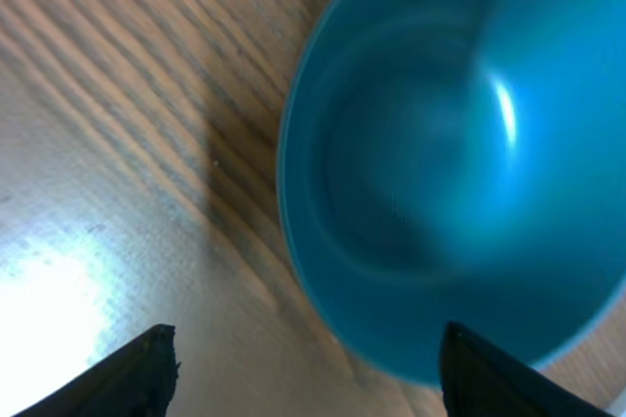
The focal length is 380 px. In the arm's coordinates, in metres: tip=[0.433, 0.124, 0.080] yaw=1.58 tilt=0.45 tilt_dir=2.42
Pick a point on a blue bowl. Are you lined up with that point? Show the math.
Blue bowl: at (473, 143)
Where the gripper would land: (241, 258)
Offset right in the picture ~ 0.125 m
Offset up in the picture ~ 0.056 m
Picture right, in the arm's axes = (cos(yaw), sin(yaw)) = (cos(1.58), sin(1.58)) = (-0.009, 1.000)
Picture up, in the arm's axes = (-sin(yaw), cos(yaw)) = (-1.000, -0.009)
Move = offset right * picture right + offset up * picture up = 0.125 * (-0.009, 1.000) + 0.056 * (-1.000, -0.009) = (-0.057, 0.124) m
Goal = tip + move = (0.433, 0.124) + (-0.057, 0.124) = (0.376, 0.248) m
Distance to move = sqrt((-0.057)**2 + 0.124**2) = 0.136 m
Lined up (within 0.02 m)? 0.136 >= 0.02, so no
